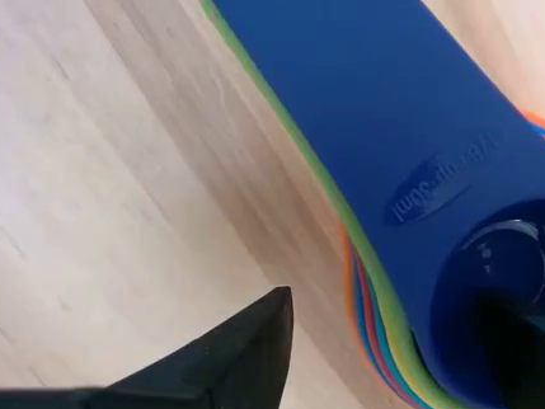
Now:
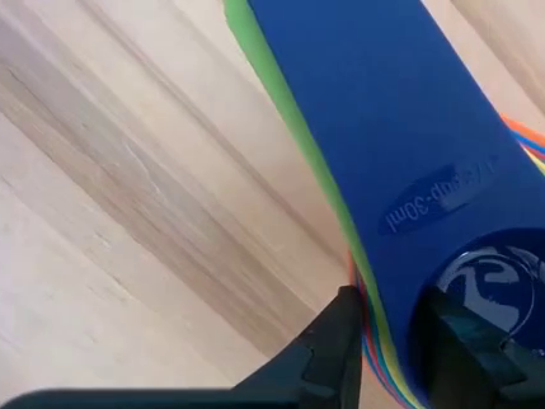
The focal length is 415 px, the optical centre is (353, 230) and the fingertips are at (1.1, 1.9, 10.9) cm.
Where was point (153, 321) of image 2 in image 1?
[183, 255]
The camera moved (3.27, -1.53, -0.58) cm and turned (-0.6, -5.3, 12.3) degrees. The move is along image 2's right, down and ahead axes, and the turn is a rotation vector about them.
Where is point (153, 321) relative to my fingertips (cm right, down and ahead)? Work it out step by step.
In image 1: (183, 255)
Lens distortion: small
Without the rotation = (183, 255) rotated by (0.6, 5.3, -12.3) degrees = (235, 280)
Parallax in x = 235 − 153 = 82 px
Pixels from centre = 235 − 353 = -118 px
Depth = (focal length × move right − pixels from centre × move ahead) / parallax = (415 × 3.27 − (-118) × (-0.58)) / 82 = (1357.05 − 68.44) / 82 = 1288.61 / 82 = 15.7 cm
Right of the camera = (x − centre x) × depth / focal length = (153 − 353) × 15.7 / 415 = -7.6 cm
Down from the camera = (y − centre y) × depth / focal length = (321 − 230) × 15.7 / 415 = 3.4 cm
From the fingertips = (right, down, depth) − fingertips = (-7.6, 3.4, 15.7) − (1.1, 1.9, 10.9) = (-8.7, 1.5, 4.8) cm
Is that point where the fingertips would close? no
